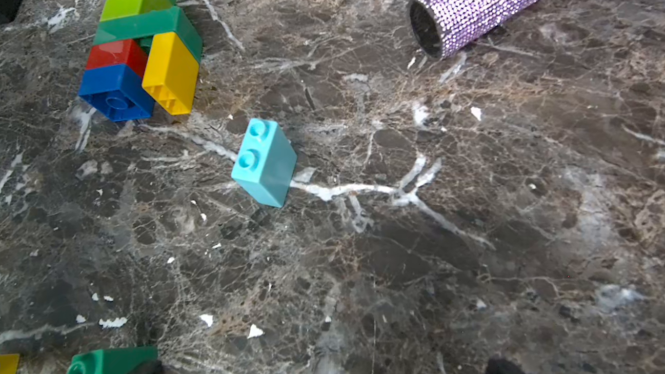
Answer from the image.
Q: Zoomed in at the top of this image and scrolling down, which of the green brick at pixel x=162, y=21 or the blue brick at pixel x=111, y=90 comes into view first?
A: the green brick
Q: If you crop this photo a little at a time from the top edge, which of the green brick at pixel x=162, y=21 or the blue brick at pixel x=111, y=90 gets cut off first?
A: the green brick
